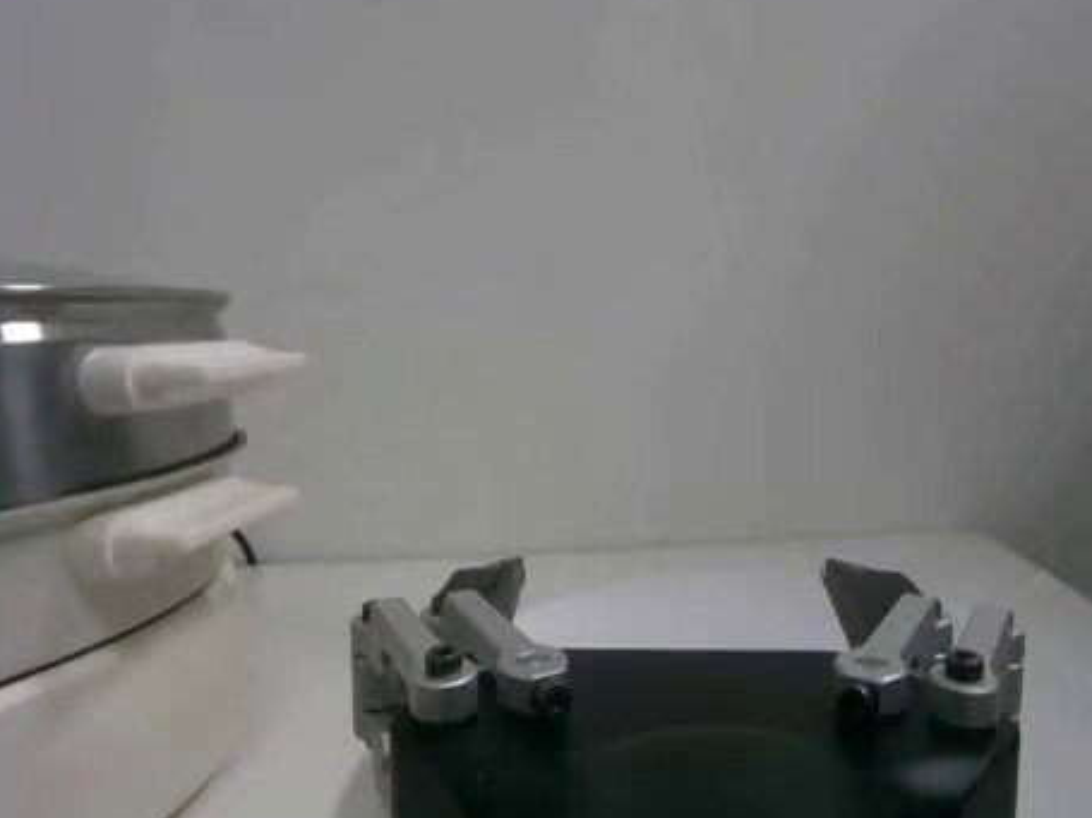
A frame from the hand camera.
Tip to tip, the handle at column 138, row 377 measures about 0.078 metres.
Along the camera's viewing axis, the handle at column 138, row 377 is 0.277 metres out.
